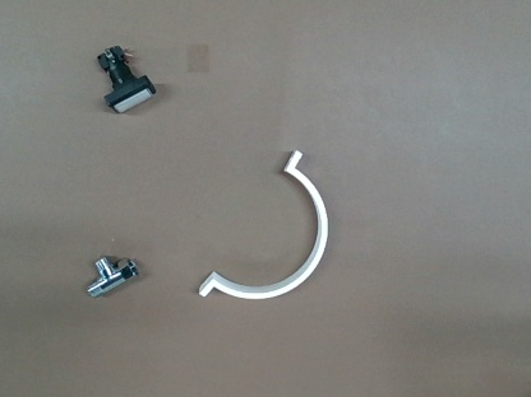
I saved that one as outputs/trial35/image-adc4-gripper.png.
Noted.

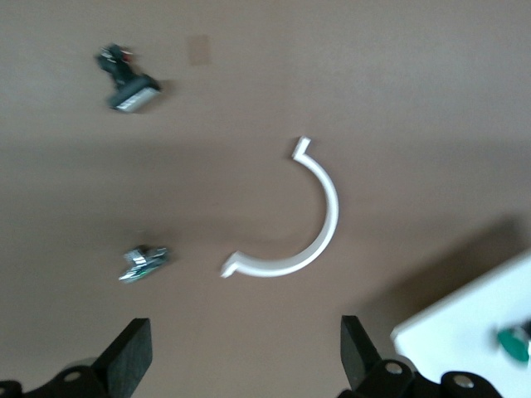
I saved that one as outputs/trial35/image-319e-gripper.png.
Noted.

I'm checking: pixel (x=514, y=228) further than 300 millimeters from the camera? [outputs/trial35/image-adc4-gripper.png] yes
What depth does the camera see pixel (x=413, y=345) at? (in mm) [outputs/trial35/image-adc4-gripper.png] Depth: 594 millimeters.
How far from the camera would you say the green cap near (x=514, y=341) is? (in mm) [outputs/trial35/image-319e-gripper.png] 359 millimeters, roughly.
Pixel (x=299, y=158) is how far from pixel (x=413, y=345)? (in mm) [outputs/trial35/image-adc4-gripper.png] Straight line: 268 millimeters.
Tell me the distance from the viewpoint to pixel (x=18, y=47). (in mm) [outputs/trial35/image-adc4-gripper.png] 528 millimeters or so.
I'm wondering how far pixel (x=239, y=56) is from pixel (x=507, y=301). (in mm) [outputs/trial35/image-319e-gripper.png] I'd say 404 millimeters.
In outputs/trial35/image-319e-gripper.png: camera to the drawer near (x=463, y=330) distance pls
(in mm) Looks like 367 millimeters.
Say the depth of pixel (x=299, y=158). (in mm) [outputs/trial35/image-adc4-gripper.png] About 552 millimeters.
